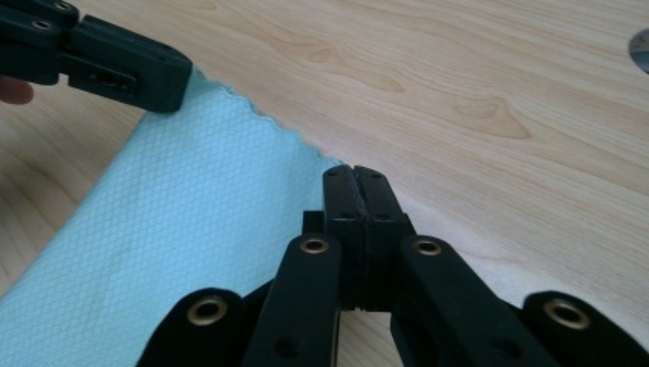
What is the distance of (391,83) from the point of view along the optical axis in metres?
0.19

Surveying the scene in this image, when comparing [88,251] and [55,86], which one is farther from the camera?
[55,86]

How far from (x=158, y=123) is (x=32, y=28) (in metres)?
0.05

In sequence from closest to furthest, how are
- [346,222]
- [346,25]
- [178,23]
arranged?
[346,222]
[346,25]
[178,23]

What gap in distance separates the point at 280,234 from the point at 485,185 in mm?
93

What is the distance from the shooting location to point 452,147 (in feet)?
0.53

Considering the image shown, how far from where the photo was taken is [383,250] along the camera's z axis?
3.17 inches

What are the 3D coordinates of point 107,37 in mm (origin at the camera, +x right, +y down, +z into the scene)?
(-78, -53, 119)

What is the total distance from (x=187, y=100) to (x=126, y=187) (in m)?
0.04

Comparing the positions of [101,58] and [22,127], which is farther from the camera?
[22,127]

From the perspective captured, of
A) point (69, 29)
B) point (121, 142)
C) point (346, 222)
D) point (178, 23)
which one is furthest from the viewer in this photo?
point (178, 23)

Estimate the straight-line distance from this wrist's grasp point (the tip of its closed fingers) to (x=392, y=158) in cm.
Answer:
5.9

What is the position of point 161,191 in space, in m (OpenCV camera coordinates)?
(-0.064, 0.003, 0.131)

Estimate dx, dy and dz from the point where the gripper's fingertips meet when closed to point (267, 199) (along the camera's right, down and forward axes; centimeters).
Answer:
(-3.1, 0.0, 1.8)

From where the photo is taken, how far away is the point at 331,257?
0.07 m

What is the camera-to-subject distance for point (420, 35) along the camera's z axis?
0.21 meters

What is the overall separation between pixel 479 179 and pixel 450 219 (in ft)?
0.08

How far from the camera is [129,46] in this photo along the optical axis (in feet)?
0.40

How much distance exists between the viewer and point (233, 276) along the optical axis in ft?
0.41

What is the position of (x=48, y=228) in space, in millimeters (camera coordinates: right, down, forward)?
(-140, 23, 168)

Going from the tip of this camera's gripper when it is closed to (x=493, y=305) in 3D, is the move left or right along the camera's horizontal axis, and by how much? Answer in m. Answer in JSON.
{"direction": "right", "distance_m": 0.019}

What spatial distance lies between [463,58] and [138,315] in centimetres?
20.2

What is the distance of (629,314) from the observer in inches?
4.61

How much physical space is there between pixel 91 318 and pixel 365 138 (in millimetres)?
135

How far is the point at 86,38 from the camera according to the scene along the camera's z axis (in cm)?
11.4

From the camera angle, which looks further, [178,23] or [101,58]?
[178,23]

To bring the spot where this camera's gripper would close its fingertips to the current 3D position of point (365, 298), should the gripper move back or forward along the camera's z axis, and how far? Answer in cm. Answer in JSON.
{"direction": "back", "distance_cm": 3.0}
